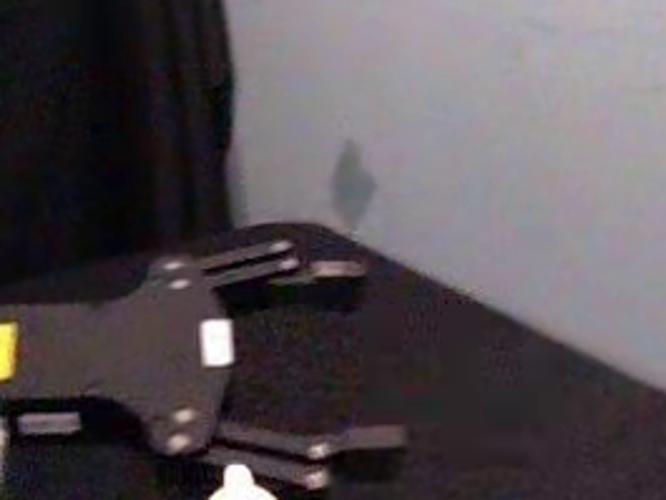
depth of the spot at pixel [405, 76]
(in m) 0.696 metres
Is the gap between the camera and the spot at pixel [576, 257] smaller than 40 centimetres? Nope
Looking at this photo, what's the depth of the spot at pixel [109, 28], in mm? 921 millimetres
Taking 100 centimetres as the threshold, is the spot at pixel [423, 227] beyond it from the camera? Nope
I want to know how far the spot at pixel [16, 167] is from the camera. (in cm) 90.2 centimetres
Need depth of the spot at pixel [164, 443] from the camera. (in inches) 11.4 inches
